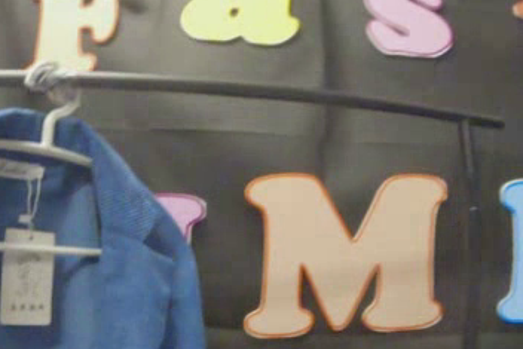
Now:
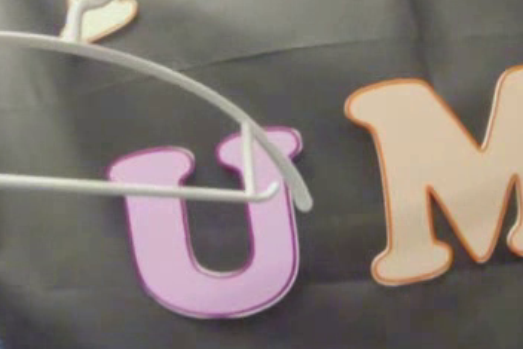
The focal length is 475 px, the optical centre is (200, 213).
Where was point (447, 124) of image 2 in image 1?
[328, 215]
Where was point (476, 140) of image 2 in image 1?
[350, 232]
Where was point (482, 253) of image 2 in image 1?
[338, 323]
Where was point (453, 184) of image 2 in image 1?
[323, 265]
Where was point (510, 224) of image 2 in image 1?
[367, 304]
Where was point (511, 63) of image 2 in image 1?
[397, 170]
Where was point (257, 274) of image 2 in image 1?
hidden
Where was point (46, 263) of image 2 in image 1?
out of view
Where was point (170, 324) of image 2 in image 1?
hidden
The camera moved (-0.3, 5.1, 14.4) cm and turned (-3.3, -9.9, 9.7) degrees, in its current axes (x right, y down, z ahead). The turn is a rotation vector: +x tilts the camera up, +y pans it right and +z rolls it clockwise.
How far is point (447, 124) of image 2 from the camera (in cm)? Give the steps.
In image 1: (328, 215)
Lens distortion: too large to triangulate
Depth by eye ≈ 58.0 cm
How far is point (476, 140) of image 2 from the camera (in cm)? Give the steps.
In image 1: (350, 232)
Lens distortion: too large to triangulate
Depth by eye ≈ 57.2 cm
